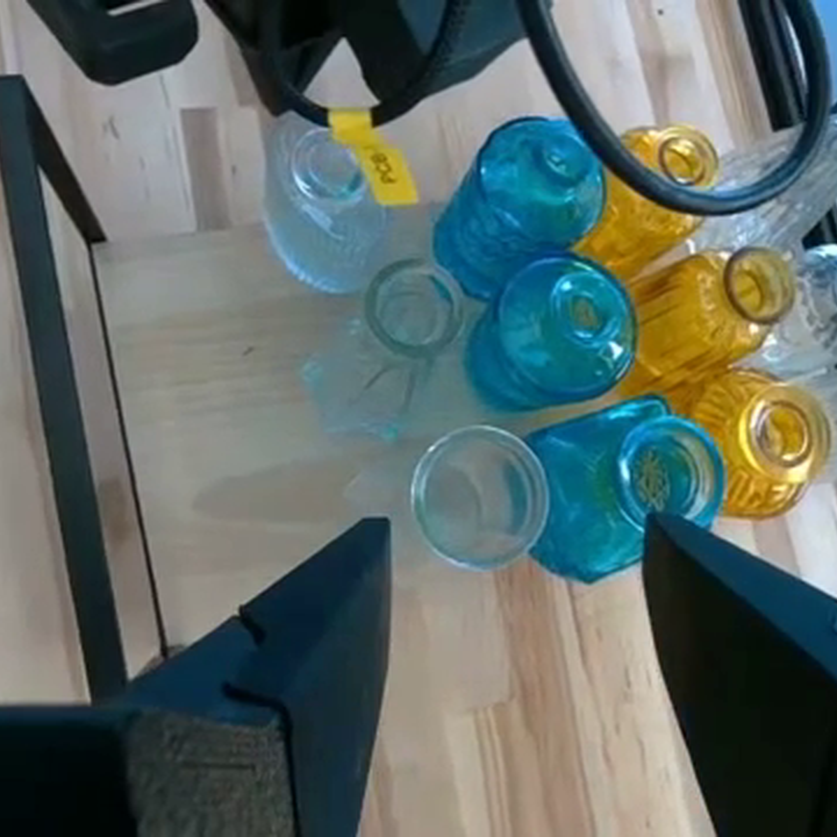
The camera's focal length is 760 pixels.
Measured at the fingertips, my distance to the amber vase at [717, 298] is 0.261 m.
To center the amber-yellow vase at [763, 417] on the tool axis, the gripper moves 0.128 m right and 0.061 m down.
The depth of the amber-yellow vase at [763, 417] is 0.334 m.
